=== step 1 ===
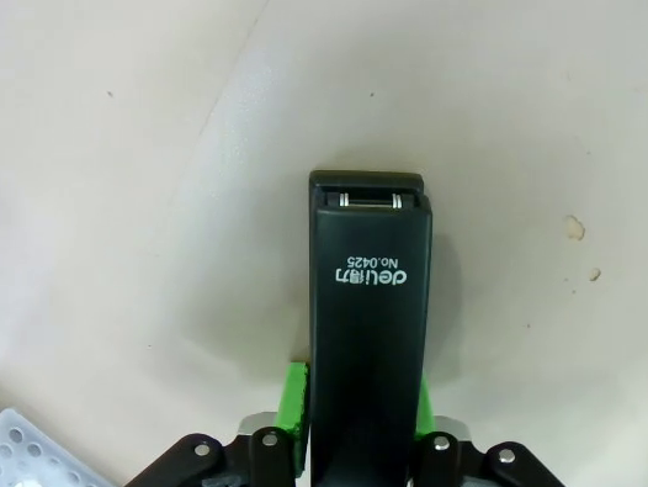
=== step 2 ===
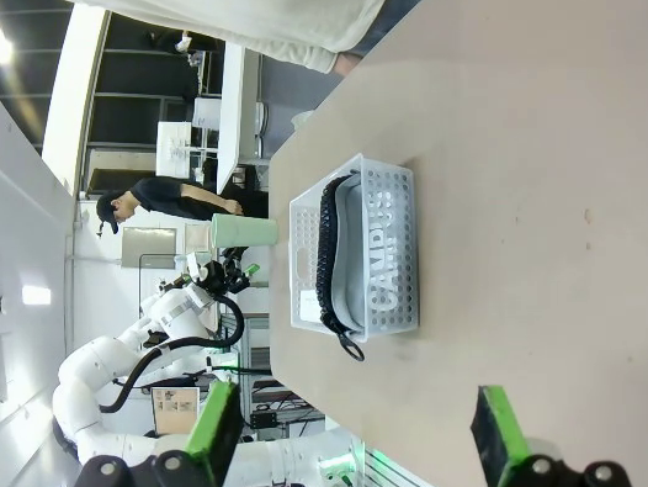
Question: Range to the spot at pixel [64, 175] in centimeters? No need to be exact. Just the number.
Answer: 436

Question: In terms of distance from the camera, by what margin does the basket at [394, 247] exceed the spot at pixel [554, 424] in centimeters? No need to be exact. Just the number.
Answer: 20

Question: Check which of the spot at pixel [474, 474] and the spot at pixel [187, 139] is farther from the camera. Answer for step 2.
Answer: spot at pixel [187, 139]

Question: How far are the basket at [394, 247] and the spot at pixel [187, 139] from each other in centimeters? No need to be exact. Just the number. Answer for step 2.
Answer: 373

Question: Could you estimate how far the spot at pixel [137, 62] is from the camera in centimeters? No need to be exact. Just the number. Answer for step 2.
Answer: 443

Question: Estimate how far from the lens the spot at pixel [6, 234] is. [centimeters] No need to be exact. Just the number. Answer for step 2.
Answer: 280

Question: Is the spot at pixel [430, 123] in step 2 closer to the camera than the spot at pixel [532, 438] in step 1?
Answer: no

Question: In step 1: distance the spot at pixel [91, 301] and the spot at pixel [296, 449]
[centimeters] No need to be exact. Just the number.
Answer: 10

